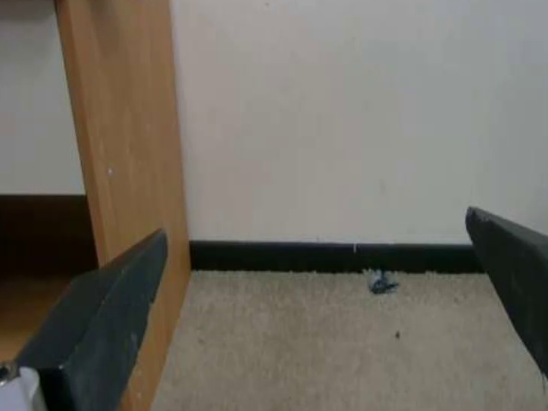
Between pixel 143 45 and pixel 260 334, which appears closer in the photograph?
pixel 143 45

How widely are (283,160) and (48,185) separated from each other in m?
0.42

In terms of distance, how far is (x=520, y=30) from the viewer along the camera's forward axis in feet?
2.07

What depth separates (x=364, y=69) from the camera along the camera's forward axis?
662mm

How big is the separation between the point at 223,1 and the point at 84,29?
308 millimetres

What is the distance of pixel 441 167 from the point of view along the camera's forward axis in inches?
28.51

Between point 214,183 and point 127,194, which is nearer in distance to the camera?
point 127,194

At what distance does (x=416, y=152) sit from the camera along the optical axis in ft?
2.34

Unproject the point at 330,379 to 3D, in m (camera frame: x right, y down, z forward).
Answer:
(0.093, 0.212, 0.601)

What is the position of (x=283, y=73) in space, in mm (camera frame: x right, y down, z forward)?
(18, -181, 670)

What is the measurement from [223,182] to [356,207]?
0.904 ft

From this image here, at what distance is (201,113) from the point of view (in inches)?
27.52

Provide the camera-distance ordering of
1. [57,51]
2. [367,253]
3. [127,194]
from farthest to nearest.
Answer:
[367,253]
[127,194]
[57,51]

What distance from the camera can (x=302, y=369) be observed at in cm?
61.7

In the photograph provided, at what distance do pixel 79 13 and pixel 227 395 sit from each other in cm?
44.0

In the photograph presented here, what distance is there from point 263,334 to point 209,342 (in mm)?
96

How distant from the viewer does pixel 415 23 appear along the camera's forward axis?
63.3cm

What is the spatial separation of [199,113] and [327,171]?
26.0cm

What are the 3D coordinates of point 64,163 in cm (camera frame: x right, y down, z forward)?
(-21.9, -3.3, 39.4)

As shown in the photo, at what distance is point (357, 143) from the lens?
711mm

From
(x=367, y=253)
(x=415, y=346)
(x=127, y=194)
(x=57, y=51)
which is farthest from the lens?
(x=367, y=253)

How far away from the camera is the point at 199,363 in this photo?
63.0cm

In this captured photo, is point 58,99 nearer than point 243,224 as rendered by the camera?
Yes
